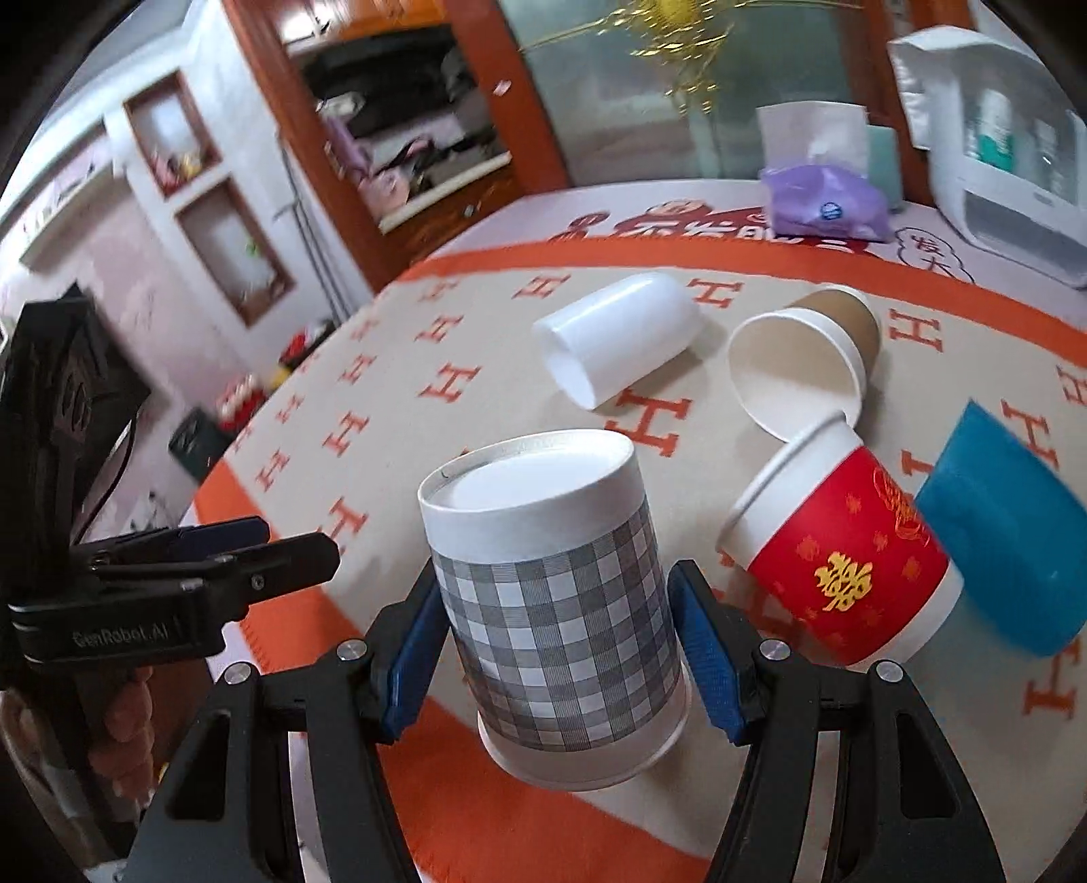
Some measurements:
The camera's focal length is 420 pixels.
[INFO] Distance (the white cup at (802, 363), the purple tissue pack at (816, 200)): 0.308 m
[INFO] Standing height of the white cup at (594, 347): 0.058 m
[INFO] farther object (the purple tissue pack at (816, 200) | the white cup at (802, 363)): the purple tissue pack
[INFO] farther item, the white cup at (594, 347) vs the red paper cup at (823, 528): the white cup
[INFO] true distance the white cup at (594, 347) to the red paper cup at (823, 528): 0.157 m
